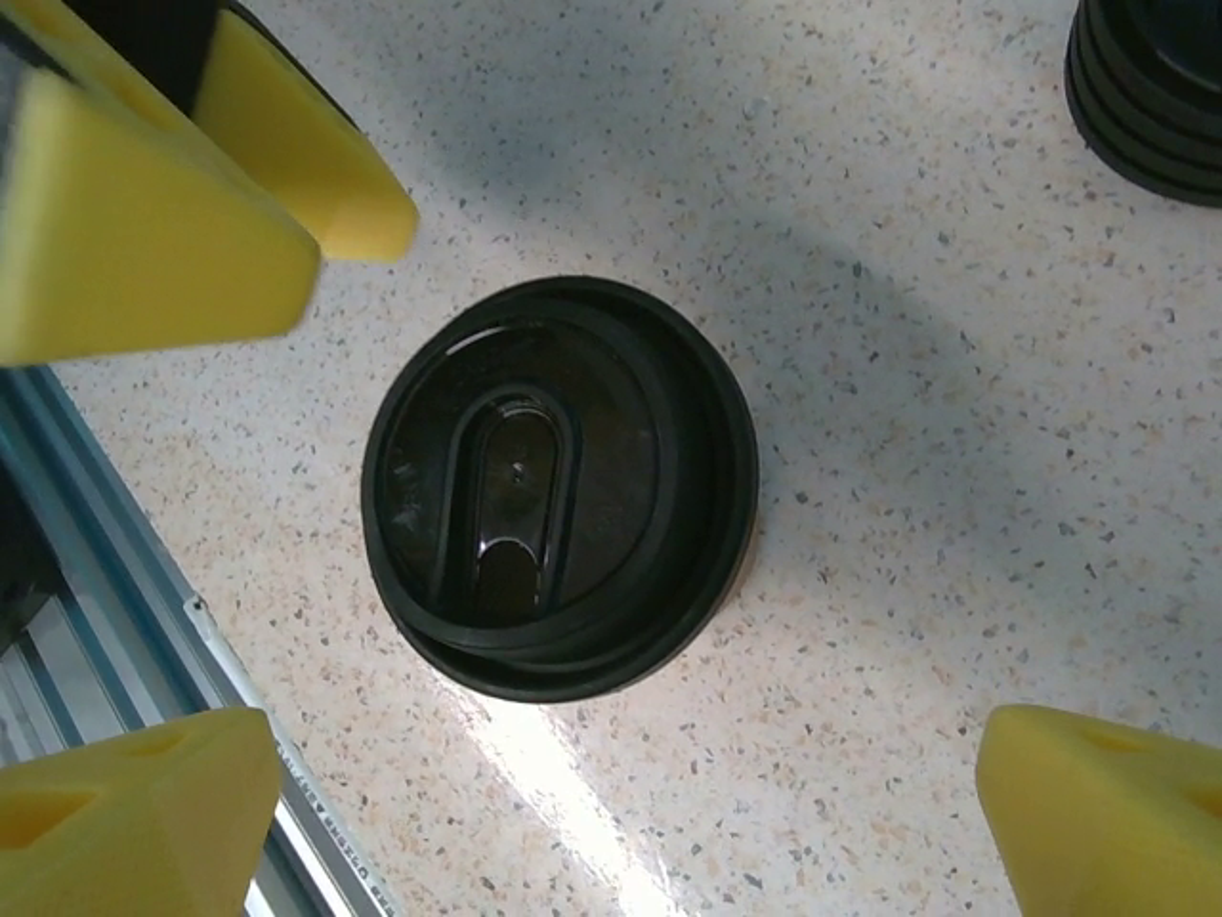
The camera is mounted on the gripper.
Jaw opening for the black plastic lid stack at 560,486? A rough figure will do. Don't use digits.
Eighty millimetres
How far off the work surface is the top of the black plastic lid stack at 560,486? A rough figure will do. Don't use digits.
One hundred eight millimetres
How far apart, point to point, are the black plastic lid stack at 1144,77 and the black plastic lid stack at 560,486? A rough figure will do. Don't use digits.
One hundred sixty-three millimetres
